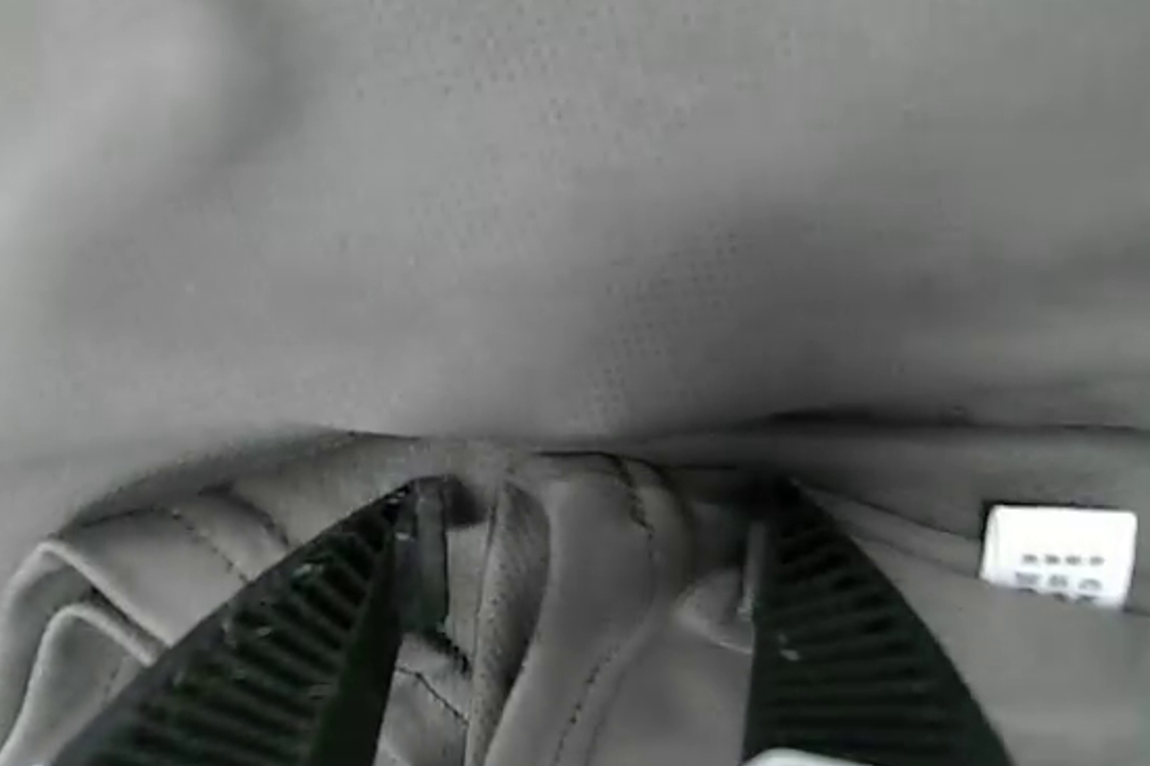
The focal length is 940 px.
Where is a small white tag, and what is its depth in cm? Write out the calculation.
Position in the image: (1061, 556)
Edge pixels: (983, 545), (1133, 561)
Apparent span = √((1133 − 983)² + (561 − 545)²) = 151 px
Physical span ≈ 2.3 cm
Depth = focal length × physical span ÷ apparent span = 940 × 2.3 ÷ 151 = 14.3 cm
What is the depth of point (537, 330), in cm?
13.9
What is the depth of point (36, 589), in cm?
17.4
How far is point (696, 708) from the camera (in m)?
0.16
